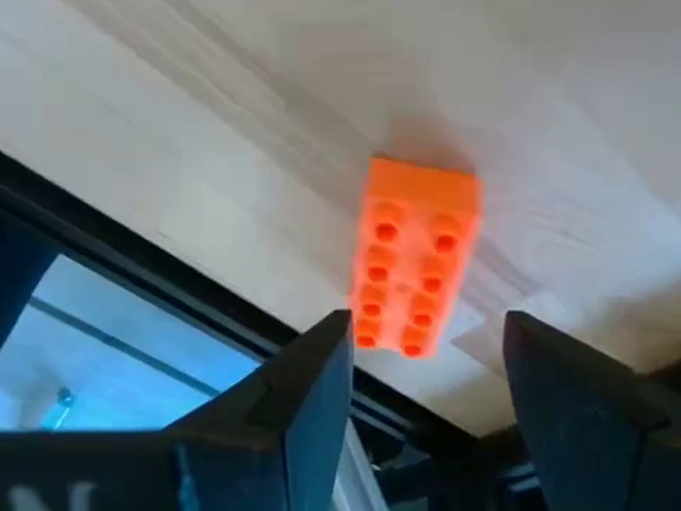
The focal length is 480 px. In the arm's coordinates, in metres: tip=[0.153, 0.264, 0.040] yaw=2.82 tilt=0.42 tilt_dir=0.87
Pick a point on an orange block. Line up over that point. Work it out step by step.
Orange block: at (413, 255)
Going straight down, the gripper lands at: (452, 215)
Gap right in the image ≈ -0.010 m
Gap up in the image ≈ -0.013 m
Image right, in the arm's axes = (cos(yaw), sin(yaw)) = (cos(2.82), sin(2.82)) = (-0.949, 0.316)
Image up, in the arm's axes = (-sin(yaw), cos(yaw)) = (-0.316, -0.949)
Move = gap right × image right + gap up × image up = -0.010 × (-0.949, 0.316) + (-0.013) × (-0.316, -0.949) = (0.014, 0.009) m
New position = tip + move = (0.153, 0.264) + (0.014, 0.009) = (0.167, 0.273) m
Length of the move = √(0.014² + 0.009²) = 0.017 m
Lined up before moving (within 0.02 m)? 0.017 < 0.02, so yes
